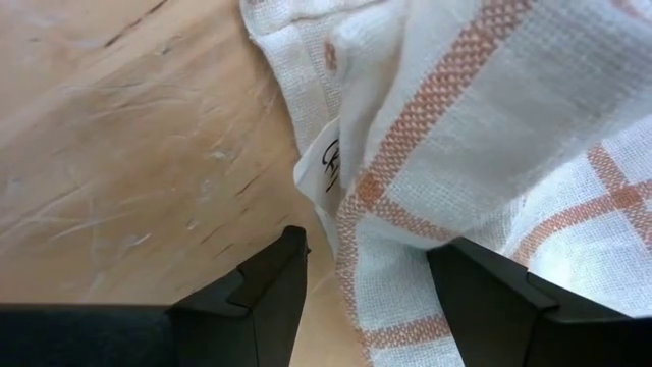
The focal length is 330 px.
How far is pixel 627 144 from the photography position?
4.79 inches

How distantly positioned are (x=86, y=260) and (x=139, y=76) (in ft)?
0.15

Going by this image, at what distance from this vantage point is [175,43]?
83 millimetres

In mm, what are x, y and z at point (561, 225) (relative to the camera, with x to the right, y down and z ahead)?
(88, 15, 123)

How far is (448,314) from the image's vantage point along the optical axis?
0.294 ft

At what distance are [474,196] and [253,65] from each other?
0.07m

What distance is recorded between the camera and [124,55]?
3.07 inches

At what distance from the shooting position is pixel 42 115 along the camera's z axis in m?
0.07

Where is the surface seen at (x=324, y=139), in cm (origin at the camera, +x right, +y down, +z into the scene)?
(-0.1, -1.4, 9.6)

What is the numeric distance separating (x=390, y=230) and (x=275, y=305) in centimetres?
3.8

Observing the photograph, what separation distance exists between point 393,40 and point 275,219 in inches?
2.36

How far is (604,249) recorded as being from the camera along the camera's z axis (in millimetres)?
126

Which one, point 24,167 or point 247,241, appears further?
point 247,241

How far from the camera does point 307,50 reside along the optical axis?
0.307ft

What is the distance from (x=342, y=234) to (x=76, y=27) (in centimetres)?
8.2

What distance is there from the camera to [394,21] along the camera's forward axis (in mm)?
84

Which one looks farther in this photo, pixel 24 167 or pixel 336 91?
pixel 336 91

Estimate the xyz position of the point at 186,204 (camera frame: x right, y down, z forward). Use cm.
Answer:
(-3.8, 0.5, 8.8)

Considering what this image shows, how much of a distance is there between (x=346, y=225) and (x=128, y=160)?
0.193 ft

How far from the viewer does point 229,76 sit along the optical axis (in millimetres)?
89
